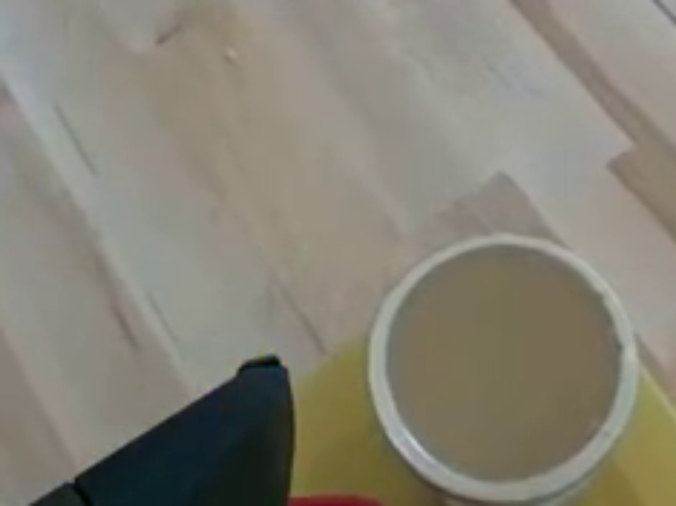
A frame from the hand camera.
1. Which is closer: the spot at pixel (x=90, y=504), the spot at pixel (x=513, y=12)?
spot at pixel (x=90, y=504)
2. Is the gap between the camera and the spot at pixel (x=619, y=96) smaller than 70 cm?
Yes
3. So how far away from us is the spot at pixel (x=401, y=435) in this picture, in cm?
19.6
4. The spot at pixel (x=21, y=4) is how far from the camera, in cm?
39.0
5. distance from camera to the spot at pixel (x=188, y=176), in cm?
35.2
6. How far apart are the spot at pixel (x=90, y=504) and the spot at pixel (x=21, y=4) in real space, point to point, in cm?
35.5
7. Checking: how far is the spot at pixel (x=545, y=93) from my camera right now, in cm?
34.0
